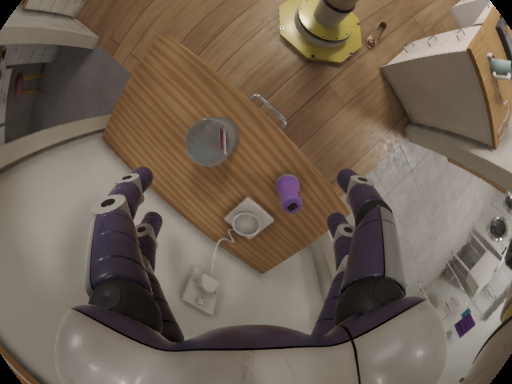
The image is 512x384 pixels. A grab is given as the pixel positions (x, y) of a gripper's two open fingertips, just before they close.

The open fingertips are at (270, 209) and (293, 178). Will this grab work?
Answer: No

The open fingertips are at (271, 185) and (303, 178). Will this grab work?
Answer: No

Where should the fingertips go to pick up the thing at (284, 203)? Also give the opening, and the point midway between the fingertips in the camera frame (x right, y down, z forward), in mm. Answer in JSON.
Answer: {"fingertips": [[276, 201], [304, 193]], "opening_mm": 62, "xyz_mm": [72, 11, 374]}

